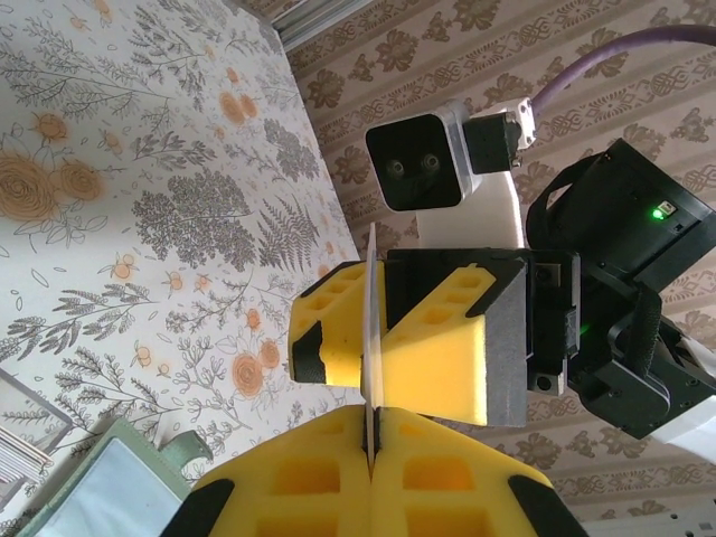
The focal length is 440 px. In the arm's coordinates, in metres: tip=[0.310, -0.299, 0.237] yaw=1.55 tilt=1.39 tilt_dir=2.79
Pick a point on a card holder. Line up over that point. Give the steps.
Card holder: at (112, 492)
Going straight down, the gripper lands: left of the picture
Error right in the picture ≈ 0.084 m
Error up in the picture ≈ 0.037 m
Picture right, in the arm's axes = (cos(yaw), sin(yaw)) = (cos(1.55), sin(1.55)) = (0.021, 1.000)
Picture up, in the arm's axes = (-sin(yaw), cos(yaw)) = (-1.000, 0.021)
Move = error right × picture right + error up × picture up = 0.084 × (0.021, 1.000) + 0.037 × (-1.000, 0.021) = (-0.035, 0.085) m
Goal = tip + move = (0.310, -0.299) + (-0.035, 0.085) = (0.275, -0.214) m
Length of the move = √((-0.035)² + 0.085²) = 0.092 m
Lined up already (within 0.02 m)? 0.092 ≥ 0.02, so no
